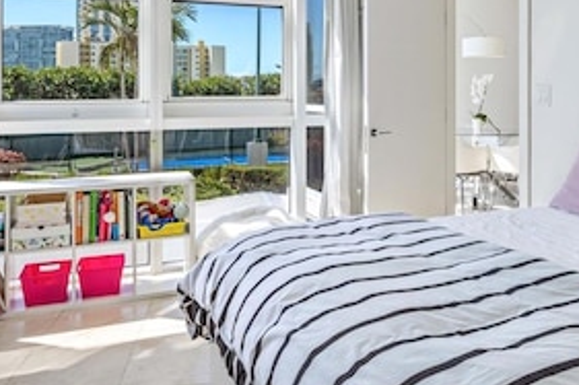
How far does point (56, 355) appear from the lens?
9.86 feet

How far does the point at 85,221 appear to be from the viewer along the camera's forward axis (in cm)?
360

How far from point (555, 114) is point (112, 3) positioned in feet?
9.26

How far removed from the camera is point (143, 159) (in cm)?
401

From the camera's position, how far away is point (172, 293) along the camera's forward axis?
12.3 feet

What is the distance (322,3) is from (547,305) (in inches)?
119

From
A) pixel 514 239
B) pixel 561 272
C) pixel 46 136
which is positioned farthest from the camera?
pixel 46 136

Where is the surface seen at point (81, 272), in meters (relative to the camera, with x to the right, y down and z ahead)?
(-1.18, 0.43, 3.64)

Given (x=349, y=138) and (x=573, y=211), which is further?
(x=349, y=138)

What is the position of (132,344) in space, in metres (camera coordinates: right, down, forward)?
(-0.74, 0.71, 3.09)

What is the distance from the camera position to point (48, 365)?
290 cm

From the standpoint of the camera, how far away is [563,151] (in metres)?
3.23

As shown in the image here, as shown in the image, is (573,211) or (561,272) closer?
(561,272)

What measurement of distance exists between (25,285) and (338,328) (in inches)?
104

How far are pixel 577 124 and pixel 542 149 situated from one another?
0.30m

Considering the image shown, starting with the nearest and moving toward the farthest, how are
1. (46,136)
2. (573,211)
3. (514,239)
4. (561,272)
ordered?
(561,272)
(514,239)
(573,211)
(46,136)

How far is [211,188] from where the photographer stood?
13.8 ft

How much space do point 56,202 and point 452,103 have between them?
267cm

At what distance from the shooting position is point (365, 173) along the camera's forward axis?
13.3 ft

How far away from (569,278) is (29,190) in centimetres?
285

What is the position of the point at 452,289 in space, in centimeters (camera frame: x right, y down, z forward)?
(45, 25, 164)

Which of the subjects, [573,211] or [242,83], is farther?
[242,83]

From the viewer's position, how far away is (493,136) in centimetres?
419
